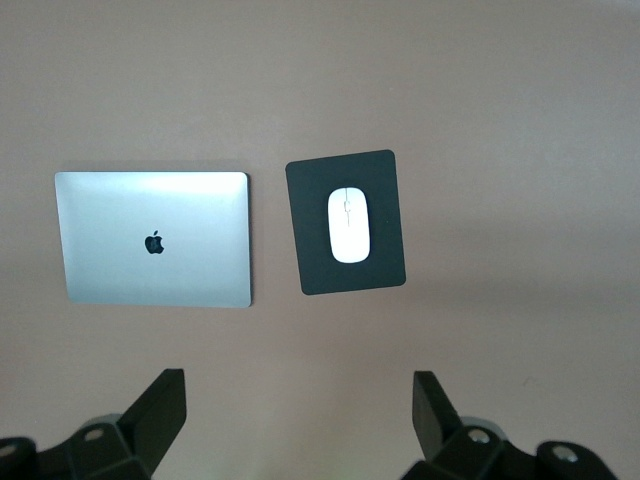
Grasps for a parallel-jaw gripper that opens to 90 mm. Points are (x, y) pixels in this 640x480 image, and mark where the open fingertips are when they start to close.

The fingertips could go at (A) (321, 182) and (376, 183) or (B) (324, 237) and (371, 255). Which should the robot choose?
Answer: B

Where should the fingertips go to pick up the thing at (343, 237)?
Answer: [[323, 227], [373, 222]]

